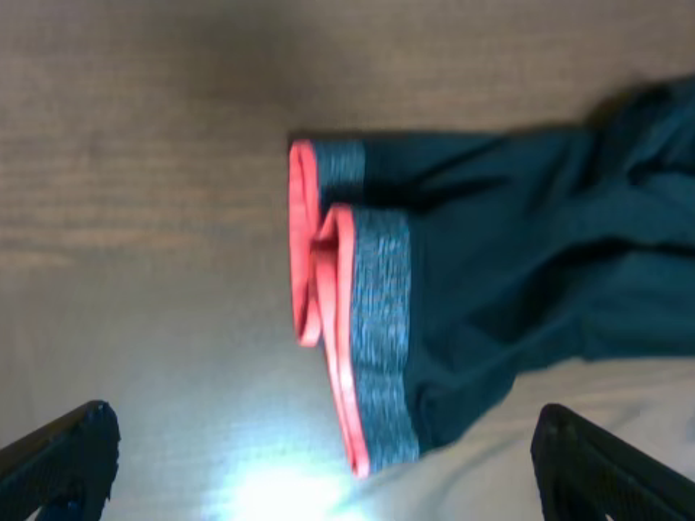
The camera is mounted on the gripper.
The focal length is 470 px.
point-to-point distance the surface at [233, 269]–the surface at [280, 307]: 4.1 cm
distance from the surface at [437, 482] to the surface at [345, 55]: 32.1 cm
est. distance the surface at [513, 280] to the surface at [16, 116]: 35.5 cm
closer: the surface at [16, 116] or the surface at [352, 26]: The surface at [16, 116]
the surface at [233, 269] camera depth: 32.1 cm
